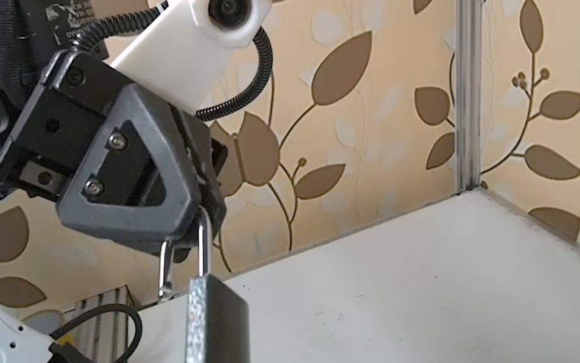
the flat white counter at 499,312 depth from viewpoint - 0.623 meters.
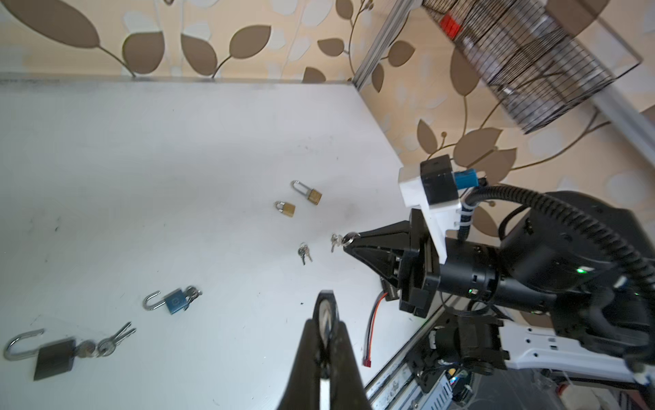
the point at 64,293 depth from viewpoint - 0.303 meters.
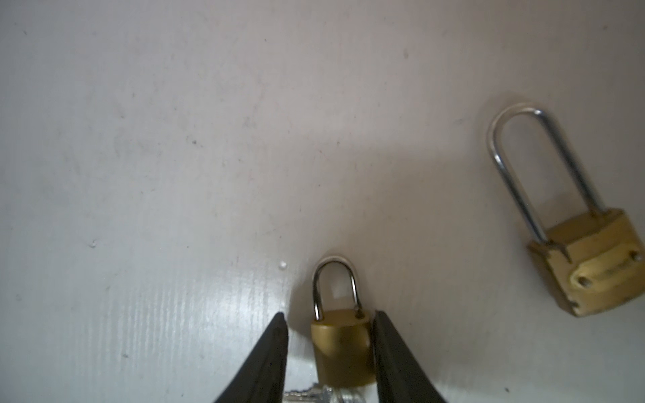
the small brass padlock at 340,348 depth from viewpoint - 0.088 meters.
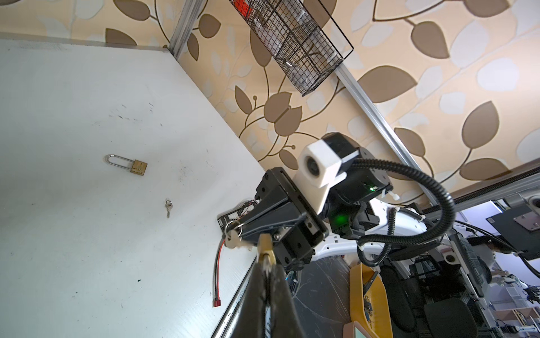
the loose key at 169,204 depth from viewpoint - 0.438 meters.
